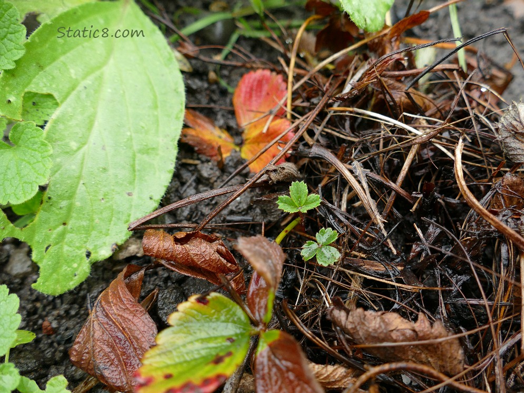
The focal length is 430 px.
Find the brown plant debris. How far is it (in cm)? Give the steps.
Location: (401, 334)
Opposite edges: (326, 313), (463, 358)
Span in pixels = √((463 − 326)² + (358 − 313)²) = 144 px
Real span ≈ 4.8 cm
Depth = focal length × real span / span in pixels = 430 × 4.8 / 144 = 14.3 cm
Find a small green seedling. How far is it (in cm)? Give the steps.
Location: (296, 205)
Opposite edges: (278, 243), (307, 184)
Span in pixels = √((307 − 278)² + (243 − 184)²) = 66 px
Real span ≈ 2.6 cm
Depth = focal length × real span / span in pixels = 430 × 2.6 / 66 = 16.9 cm
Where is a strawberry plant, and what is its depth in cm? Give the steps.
Location: (322, 248)
Opposite edges: (308, 260), (336, 231)
Span in pixels = √((336 − 308)² + (260 − 231)²) = 40 px
Real span ≈ 1.5 cm
Depth = focal length × real span / span in pixels = 430 × 1.5 / 40 = 16.1 cm
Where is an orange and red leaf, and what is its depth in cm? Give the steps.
Location: (206, 136)
Opposite edges: (185, 119), (229, 154)
Span in pixels = √((229 − 185)² + (154 − 119)²) = 56 px
Real span ≈ 2.8 cm
Depth = focal length × real span / span in pixels = 430 × 2.8 / 56 = 21.5 cm
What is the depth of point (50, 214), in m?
0.178
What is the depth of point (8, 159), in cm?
17.1
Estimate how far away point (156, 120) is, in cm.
19.8
